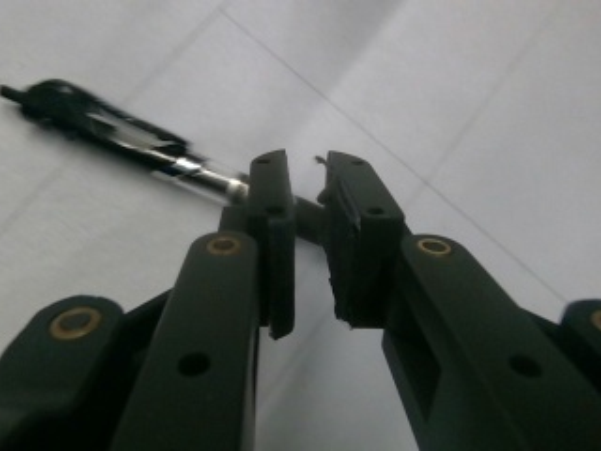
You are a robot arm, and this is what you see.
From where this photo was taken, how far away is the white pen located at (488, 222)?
I can't answer that: there isn't a white pen in the photo.

How far off is the table located at (489, 113) from whoever took this picture?
15.0 cm

